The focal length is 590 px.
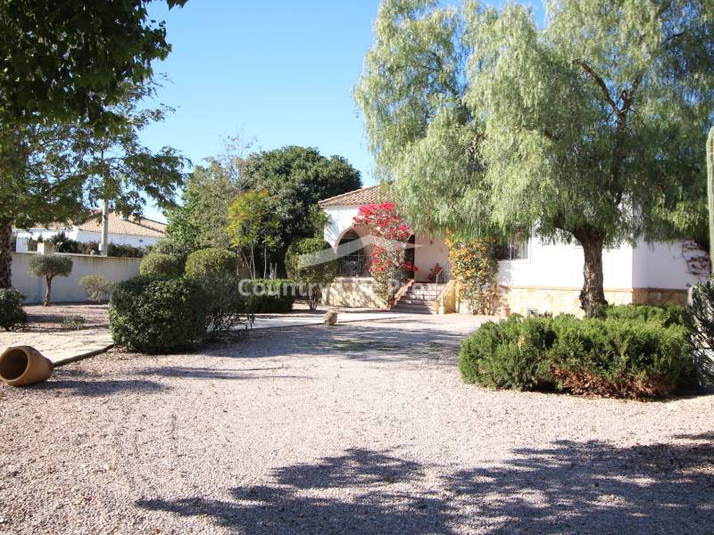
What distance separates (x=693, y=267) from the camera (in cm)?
1683

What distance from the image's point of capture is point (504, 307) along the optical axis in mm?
19304

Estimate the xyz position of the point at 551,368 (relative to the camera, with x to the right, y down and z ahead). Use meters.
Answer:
(2.32, 1.21, 7.03)

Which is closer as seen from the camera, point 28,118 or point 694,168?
point 28,118

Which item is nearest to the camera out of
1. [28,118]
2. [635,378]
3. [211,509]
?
[211,509]

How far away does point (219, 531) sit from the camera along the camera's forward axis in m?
3.37

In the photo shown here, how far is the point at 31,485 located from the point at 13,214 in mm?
9693

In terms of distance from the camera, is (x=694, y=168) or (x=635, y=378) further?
(x=694, y=168)

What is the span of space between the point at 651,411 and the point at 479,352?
2.06m

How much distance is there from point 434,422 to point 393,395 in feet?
4.35

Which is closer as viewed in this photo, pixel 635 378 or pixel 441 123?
pixel 635 378

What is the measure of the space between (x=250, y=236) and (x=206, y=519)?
1894cm

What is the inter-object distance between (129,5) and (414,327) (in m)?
11.8

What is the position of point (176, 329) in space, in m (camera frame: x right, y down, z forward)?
(-2.93, 1.01, 9.72)

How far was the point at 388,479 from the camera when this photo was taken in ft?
13.7

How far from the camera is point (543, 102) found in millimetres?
8008

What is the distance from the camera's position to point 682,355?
267 inches

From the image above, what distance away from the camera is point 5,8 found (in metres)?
5.14

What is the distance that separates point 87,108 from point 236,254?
15500 mm

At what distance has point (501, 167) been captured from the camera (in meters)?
8.38

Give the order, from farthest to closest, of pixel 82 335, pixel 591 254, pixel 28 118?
pixel 82 335, pixel 591 254, pixel 28 118

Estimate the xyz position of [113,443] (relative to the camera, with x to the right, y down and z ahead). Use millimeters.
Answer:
(-2024, 1468, 4995)

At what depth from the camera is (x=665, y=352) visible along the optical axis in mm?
6666
